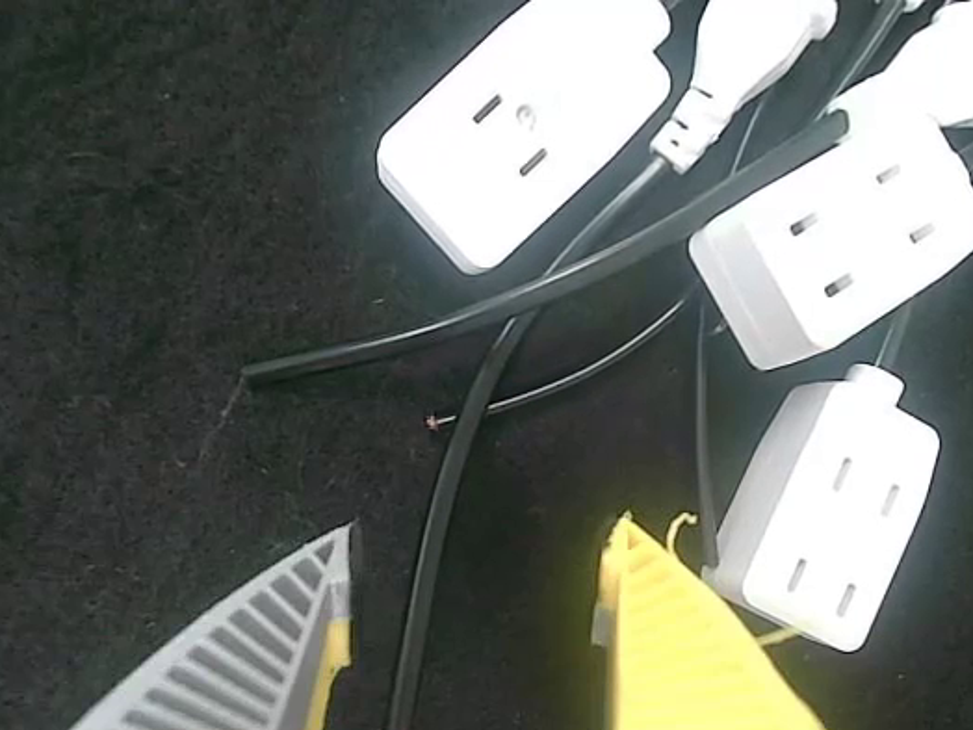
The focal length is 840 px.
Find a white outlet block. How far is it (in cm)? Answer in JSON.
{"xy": [825, 508], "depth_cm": 15.8}
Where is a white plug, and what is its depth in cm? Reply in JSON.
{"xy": [747, 41], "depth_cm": 15.7}
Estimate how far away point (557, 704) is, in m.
0.177
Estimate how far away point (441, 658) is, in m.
0.172
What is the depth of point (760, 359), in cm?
15.0
